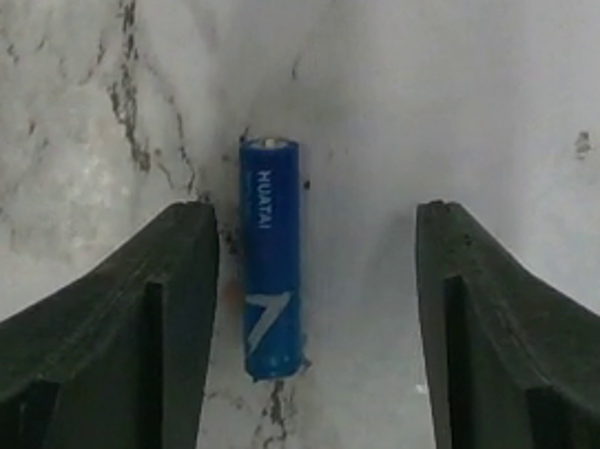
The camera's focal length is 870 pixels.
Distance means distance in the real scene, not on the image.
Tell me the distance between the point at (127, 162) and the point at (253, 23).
3.4 centimeters
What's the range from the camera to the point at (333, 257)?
Estimated at 16.3 centimeters.
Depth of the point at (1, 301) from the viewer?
Somewhere near 16.9 centimeters.
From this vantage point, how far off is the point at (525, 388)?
It's about 7.1 centimeters away.
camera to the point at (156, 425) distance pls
Somewhere near 10.5 centimeters.
